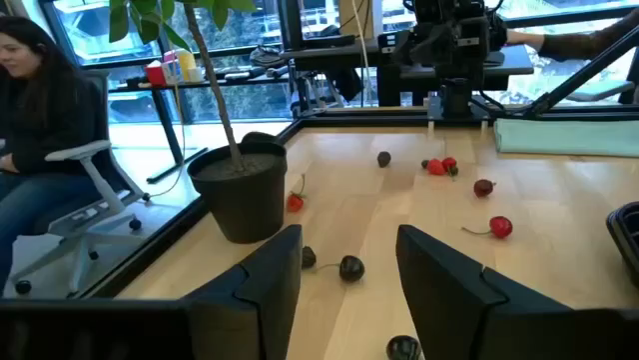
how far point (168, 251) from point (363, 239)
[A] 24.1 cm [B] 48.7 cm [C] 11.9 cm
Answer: A
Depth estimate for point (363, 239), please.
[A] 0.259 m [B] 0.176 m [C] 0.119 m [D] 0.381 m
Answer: D
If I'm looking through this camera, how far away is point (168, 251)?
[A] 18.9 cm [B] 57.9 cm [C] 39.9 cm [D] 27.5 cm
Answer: C
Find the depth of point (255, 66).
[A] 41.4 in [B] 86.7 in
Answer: B
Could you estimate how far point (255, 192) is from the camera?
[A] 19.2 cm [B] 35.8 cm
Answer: B
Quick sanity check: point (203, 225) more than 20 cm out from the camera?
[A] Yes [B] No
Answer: A
